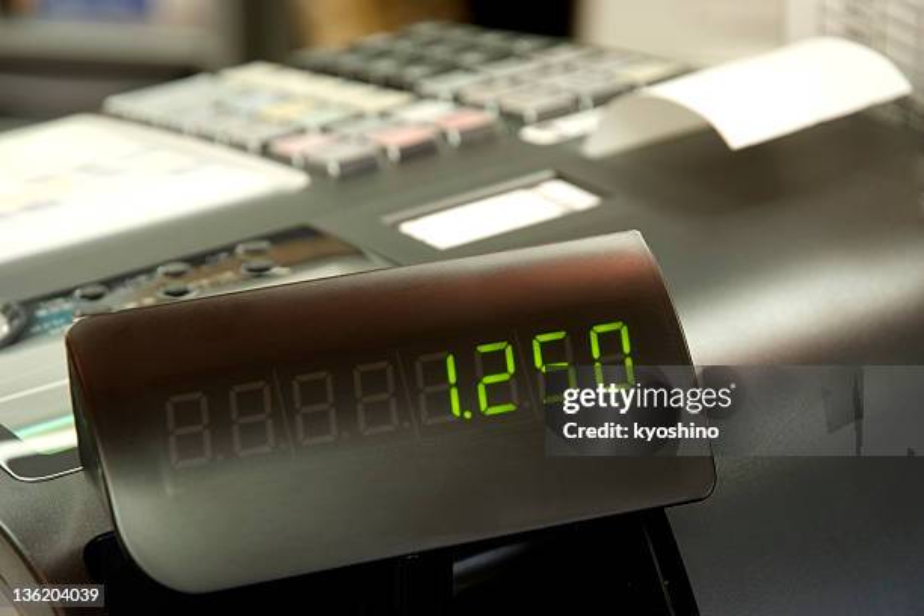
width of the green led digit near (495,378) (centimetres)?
0.7cm
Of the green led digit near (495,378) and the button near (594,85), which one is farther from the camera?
the button
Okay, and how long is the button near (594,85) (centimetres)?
2.7cm
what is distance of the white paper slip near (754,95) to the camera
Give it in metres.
0.580m
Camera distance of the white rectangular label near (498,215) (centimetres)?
56.0cm
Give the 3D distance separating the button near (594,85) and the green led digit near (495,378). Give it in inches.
8.8in
